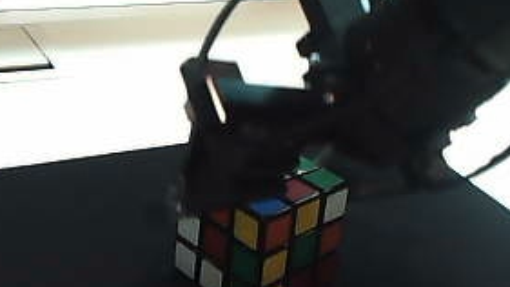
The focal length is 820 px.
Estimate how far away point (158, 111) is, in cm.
56.2
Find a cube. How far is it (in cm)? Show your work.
Location: (262, 255)
Opposite edges: (197, 280), (345, 208)
Span in the image = √((345 − 197)² + (280 − 208)²) = 165 px
Actual span ≈ 7.8 cm
Depth = focal length × actual span / span in the image = 820 × 7.8 / 165 = 38.8 cm
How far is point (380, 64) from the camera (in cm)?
31.2
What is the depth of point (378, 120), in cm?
32.9
